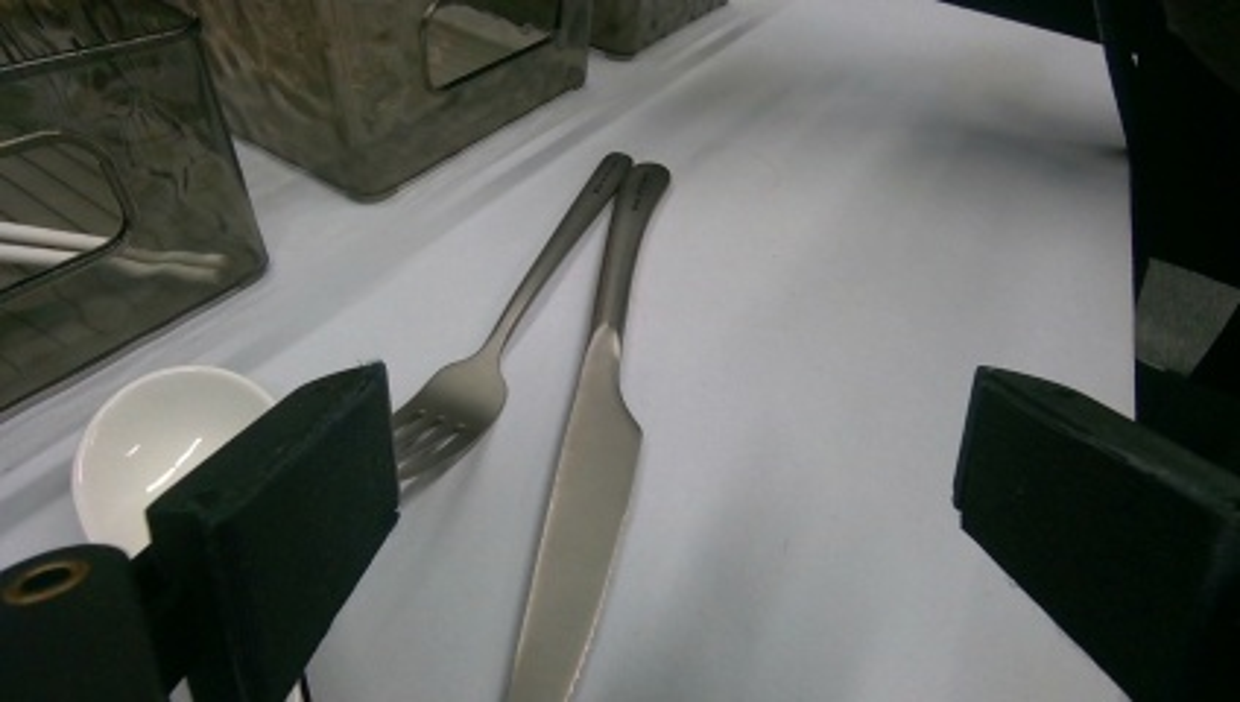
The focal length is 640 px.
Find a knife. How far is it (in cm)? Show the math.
Pixel: (595, 469)
Edge pixels: (567, 429), (639, 445)
Size in pixels = √((639 − 567)² + (445 − 429)²) = 74 px
Physical size ≈ 2.0 cm
Distance from the camera = focal length × physical size / size in pixels = 640 × 2.0 / 74 = 17.3 cm
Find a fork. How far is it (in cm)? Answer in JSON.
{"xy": [445, 416], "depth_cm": 17.4}
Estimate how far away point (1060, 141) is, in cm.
34.8
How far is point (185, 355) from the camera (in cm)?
18.0
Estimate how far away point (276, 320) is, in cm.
19.4
